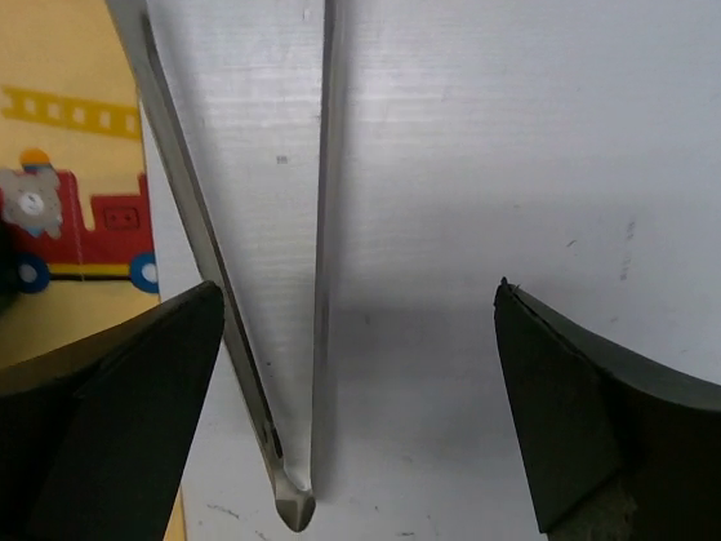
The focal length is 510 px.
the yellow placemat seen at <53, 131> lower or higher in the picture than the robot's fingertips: higher
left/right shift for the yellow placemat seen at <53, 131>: 12.9 cm left
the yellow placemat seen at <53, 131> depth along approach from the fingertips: 8.3 cm
